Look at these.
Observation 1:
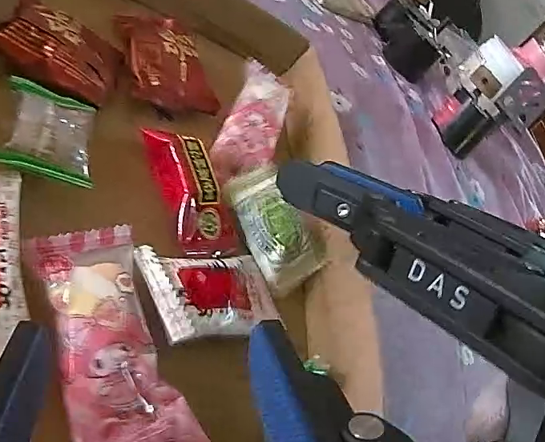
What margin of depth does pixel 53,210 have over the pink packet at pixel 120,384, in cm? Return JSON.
{"estimate_cm": 2.8}
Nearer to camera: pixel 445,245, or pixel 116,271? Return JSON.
{"estimate": "pixel 445,245"}
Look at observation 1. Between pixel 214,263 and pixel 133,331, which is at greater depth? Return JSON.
{"estimate": "pixel 214,263"}
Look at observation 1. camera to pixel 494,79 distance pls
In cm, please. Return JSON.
{"estimate_cm": 47.4}
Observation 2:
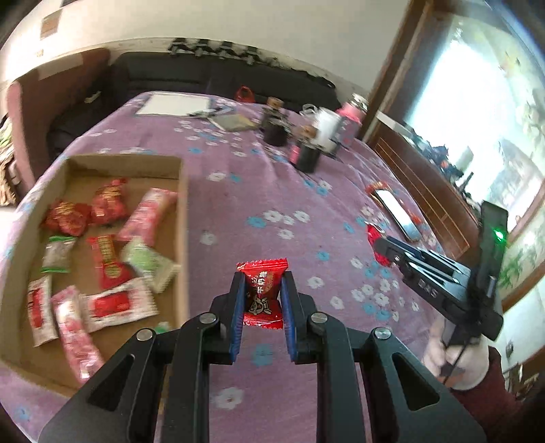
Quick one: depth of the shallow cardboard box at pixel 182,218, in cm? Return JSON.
{"estimate_cm": 21.0}
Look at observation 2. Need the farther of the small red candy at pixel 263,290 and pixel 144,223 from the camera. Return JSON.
{"estimate": "pixel 144,223"}
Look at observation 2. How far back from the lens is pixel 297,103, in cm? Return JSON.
{"estimate_cm": 137.8}
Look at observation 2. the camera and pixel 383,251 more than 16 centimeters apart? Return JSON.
{"estimate": true}
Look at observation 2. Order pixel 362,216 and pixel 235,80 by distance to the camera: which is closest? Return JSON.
{"estimate": "pixel 362,216"}
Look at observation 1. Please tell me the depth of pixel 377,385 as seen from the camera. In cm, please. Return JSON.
{"estimate_cm": 19.7}
